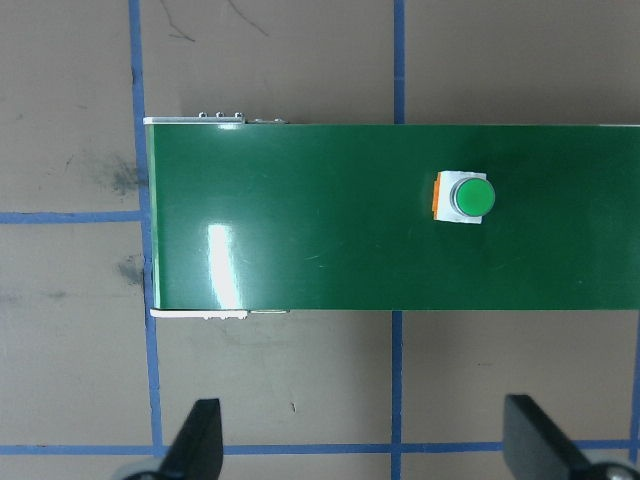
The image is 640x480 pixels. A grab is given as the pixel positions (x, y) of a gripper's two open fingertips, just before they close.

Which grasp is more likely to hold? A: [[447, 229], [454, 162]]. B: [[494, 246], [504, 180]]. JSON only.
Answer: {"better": "A", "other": "slips"}

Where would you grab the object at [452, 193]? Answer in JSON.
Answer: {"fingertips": [[452, 156], [463, 237]]}

